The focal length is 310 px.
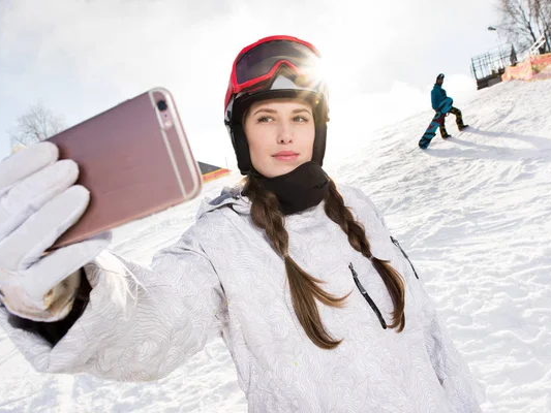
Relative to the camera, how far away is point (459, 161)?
8194mm

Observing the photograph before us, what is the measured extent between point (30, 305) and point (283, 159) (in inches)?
45.7

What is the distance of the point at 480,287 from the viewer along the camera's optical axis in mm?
3567

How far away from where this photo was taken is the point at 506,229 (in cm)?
462

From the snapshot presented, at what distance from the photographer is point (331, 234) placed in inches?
57.7

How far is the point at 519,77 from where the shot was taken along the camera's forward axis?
16.4m

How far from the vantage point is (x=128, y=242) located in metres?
8.82

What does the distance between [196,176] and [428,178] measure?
8.30 meters

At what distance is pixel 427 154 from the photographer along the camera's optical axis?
973 centimetres

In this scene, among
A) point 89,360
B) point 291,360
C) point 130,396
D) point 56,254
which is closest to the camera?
point 56,254

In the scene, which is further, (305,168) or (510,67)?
(510,67)

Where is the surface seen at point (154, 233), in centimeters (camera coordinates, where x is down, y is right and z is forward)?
(79, -348, 905)

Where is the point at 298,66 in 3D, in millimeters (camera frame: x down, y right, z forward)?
(-846, 138, 1892)

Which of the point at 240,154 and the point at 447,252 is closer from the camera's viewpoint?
the point at 240,154

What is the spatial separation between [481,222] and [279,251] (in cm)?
506

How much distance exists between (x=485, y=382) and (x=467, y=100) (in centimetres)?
1714

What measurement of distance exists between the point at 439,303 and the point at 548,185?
12.3 ft

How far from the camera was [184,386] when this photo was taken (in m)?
3.14

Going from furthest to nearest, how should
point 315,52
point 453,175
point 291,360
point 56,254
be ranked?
point 453,175 → point 315,52 → point 291,360 → point 56,254

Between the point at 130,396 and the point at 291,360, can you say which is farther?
the point at 130,396

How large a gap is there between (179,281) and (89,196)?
44 centimetres

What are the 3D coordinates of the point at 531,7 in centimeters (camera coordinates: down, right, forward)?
(-1966, 2533, 3075)

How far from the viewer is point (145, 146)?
0.77 metres
